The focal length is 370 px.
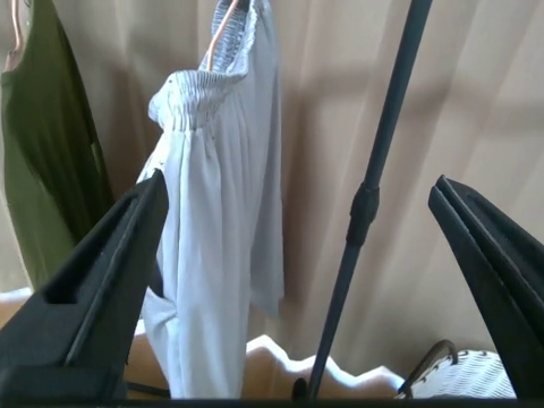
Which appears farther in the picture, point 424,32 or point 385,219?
point 385,219

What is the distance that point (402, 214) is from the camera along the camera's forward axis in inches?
31.05

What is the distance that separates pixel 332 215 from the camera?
0.80 metres

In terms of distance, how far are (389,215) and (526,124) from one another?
0.974ft

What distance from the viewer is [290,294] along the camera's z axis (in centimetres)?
99.0

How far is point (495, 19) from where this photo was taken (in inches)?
21.18

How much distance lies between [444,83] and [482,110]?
90 mm

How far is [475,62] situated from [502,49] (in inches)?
1.58

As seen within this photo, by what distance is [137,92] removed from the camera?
2.179 feet

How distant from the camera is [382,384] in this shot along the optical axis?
109.8 cm

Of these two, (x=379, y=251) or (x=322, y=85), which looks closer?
(x=322, y=85)

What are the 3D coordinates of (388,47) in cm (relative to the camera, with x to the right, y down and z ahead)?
(17.9, -24.3, 56.9)

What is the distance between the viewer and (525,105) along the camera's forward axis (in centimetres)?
62.0

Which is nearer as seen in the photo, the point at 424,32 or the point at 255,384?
the point at 424,32

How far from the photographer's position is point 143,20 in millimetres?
572

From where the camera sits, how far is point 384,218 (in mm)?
800

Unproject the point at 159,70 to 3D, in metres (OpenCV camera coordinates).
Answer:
(-0.191, -0.225, 0.624)

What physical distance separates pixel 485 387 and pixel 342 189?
50.7 cm

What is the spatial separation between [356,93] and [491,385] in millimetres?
655

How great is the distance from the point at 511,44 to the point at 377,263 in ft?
1.70

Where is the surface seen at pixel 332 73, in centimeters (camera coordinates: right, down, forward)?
(9.8, -21.4, 60.2)
